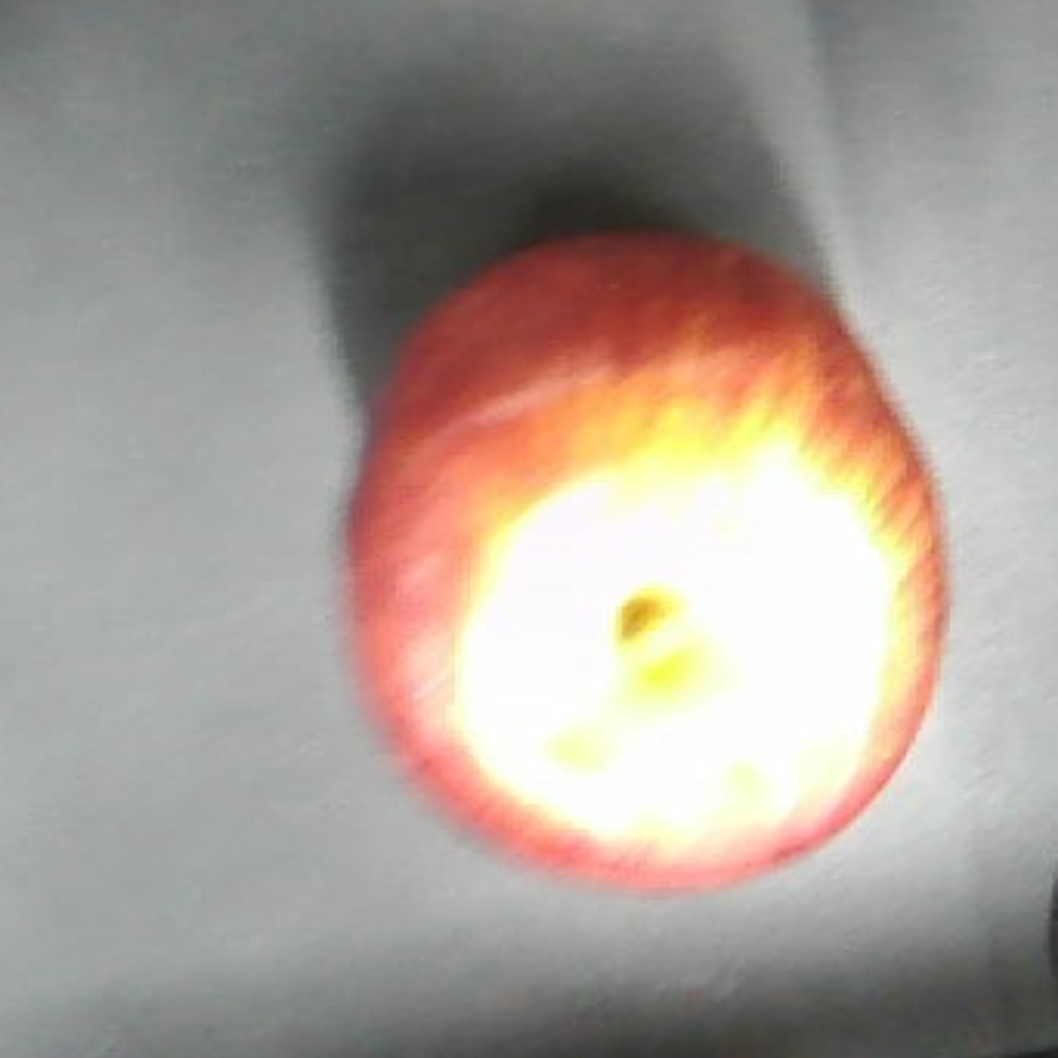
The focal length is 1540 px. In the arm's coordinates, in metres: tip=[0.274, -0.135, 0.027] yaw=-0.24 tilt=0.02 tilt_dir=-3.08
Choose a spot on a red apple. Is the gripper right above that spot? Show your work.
Red apple: pixel (648, 555)
Spot straight below the gripper: (549, 569)
Gap right in the image: about 0.011 m
Gap up in the image: about 0.003 m
Image right, in the arm's axes = (cos(yaw), sin(yaw)) = (cos(-0.24), sin(-0.24)) = (0.971, -0.238)
Image up, in the arm's axes = (-sin(yaw), cos(yaw)) = (0.238, 0.971)
Move = gap right * image right + gap up * image up = 0.011 * (0.971, -0.238) + 0.003 * (0.238, 0.971) = (0.011, 0.000) m
New position = tip + move = (0.274, -0.135) + (0.011, 0.000) = (0.285, -0.135) m
Length of the move = sqrt(0.011^2 + 0.000^2) = 0.011 m
Lined up (within 0.02 m)? 0.011 < 0.02, so yes
